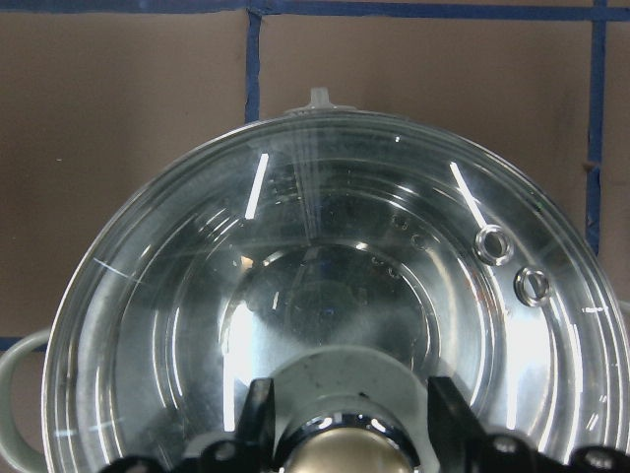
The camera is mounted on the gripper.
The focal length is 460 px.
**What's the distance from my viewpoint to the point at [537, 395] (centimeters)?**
It's about 21.0 centimeters away.

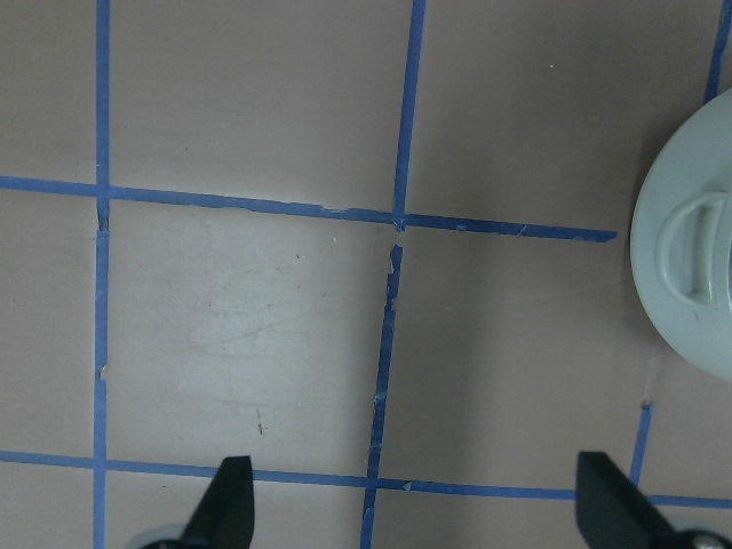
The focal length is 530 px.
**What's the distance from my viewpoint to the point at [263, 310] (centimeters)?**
It's about 44.5 centimeters away.

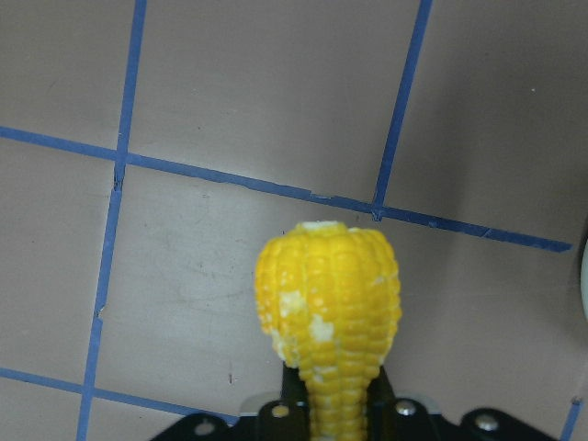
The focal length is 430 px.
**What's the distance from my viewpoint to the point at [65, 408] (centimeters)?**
It's about 43.0 centimeters away.

